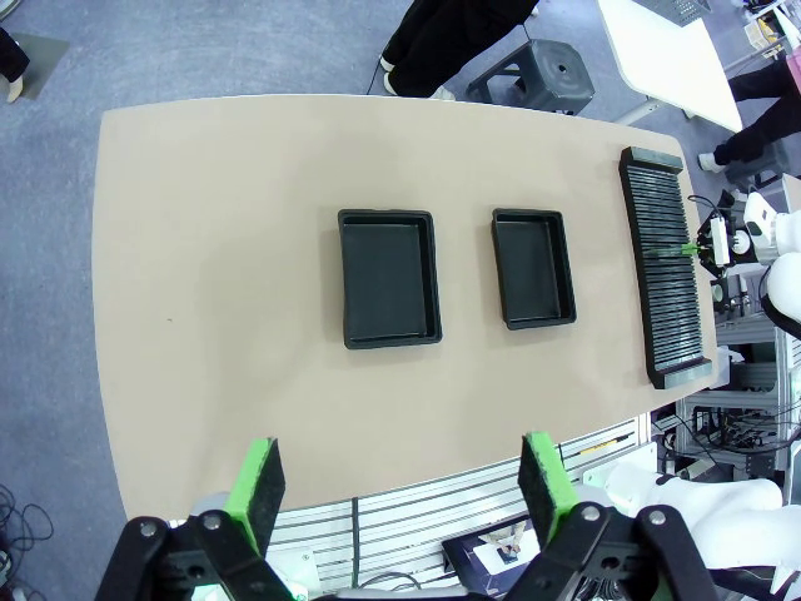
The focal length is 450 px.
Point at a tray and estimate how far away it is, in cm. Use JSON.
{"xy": [388, 244], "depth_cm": 64.7}
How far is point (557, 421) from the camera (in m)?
0.717
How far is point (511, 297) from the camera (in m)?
0.706
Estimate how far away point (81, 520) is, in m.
1.134
